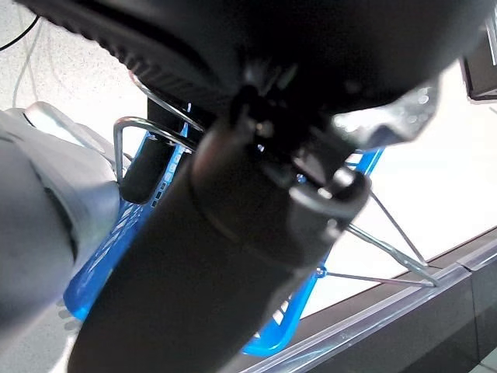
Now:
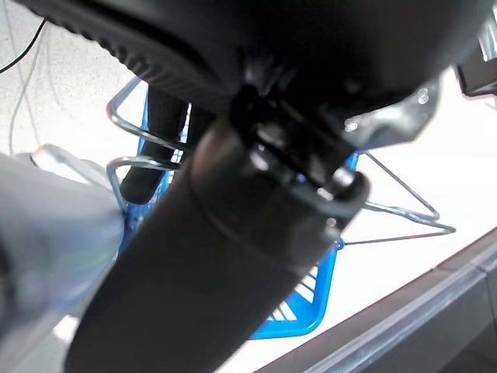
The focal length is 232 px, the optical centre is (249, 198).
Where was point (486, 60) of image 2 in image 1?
[494, 64]
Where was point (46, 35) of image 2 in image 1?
hidden
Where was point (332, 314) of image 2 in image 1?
[318, 300]
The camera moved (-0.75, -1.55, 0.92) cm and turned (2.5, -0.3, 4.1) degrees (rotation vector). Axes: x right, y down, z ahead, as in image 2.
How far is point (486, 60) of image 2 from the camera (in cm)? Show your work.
In image 1: (494, 64)
Lens distortion: too large to triangulate
Depth by eye ≈ 82.4 cm
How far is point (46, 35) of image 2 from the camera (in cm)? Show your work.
In image 1: hidden, so can't triangulate
Depth by eye ≈ 46.9 cm
